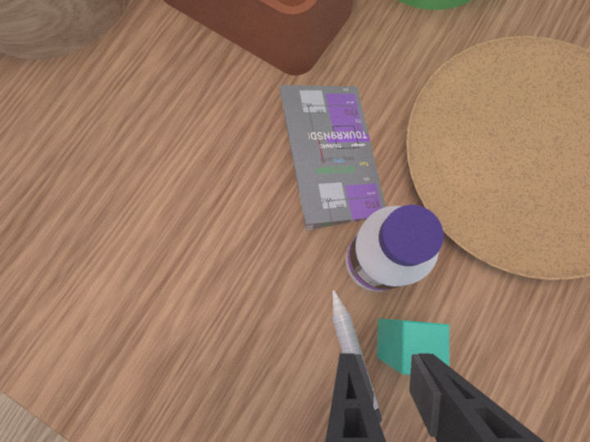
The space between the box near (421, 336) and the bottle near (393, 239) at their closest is 1.9 cm.
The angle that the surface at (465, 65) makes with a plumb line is 61°.
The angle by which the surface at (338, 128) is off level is 20°.
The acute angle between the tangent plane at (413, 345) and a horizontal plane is 0°.
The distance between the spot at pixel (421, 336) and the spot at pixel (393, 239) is 5.9 cm.
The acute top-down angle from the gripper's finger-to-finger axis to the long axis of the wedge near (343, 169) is 80°.
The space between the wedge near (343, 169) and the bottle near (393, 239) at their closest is 1.0 cm.
